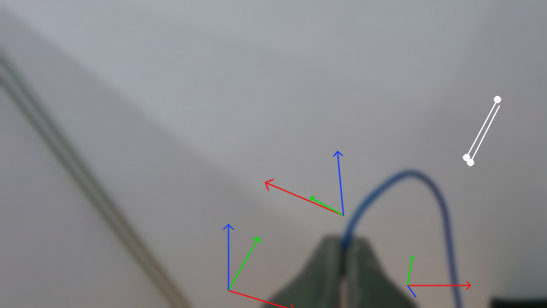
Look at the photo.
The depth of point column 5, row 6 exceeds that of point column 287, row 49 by 17cm.
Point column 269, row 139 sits 79cm from the camera.
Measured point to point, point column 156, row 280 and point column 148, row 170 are 30cm apart.
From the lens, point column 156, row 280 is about 110cm away.
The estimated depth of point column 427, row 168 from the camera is 70cm.
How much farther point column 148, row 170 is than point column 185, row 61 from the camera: 17cm.
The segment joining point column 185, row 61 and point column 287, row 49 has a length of 17cm.
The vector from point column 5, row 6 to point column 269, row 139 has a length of 49cm.
